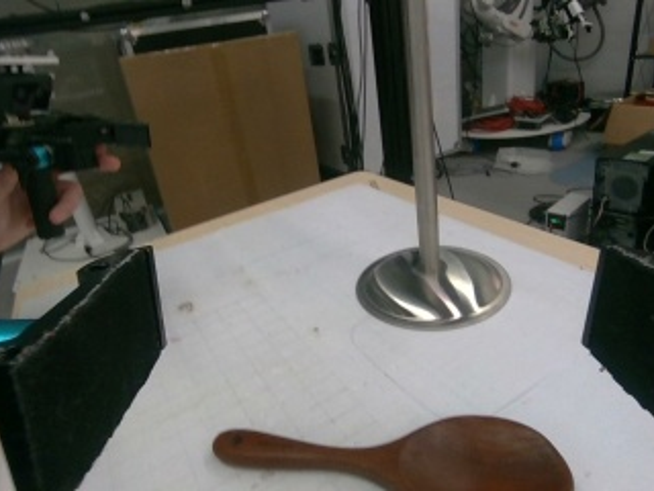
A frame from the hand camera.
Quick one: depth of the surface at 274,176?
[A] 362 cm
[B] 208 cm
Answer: B
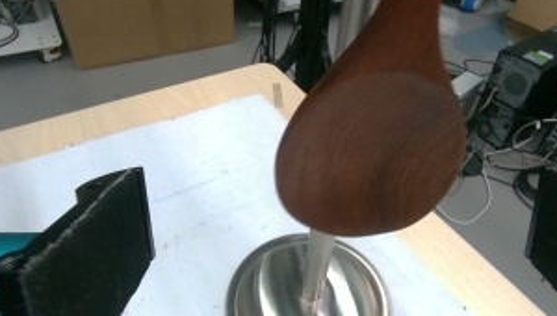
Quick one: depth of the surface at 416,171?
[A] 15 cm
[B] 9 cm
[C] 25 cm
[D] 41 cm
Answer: A
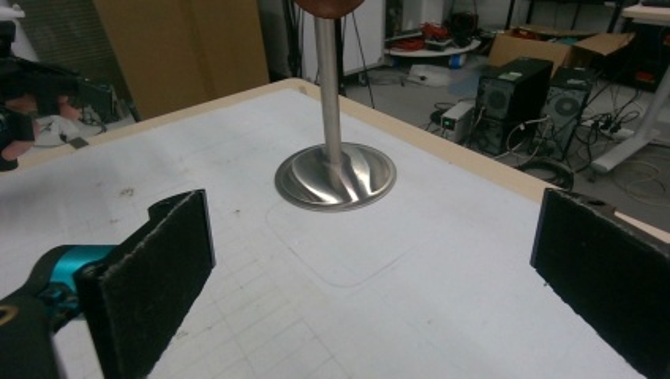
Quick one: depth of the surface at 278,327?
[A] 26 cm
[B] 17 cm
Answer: A
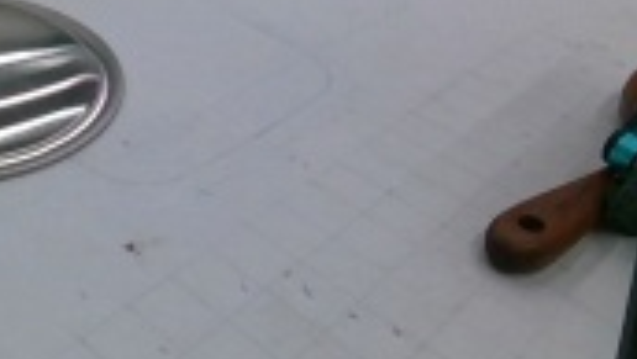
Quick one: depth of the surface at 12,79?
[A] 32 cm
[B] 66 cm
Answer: A
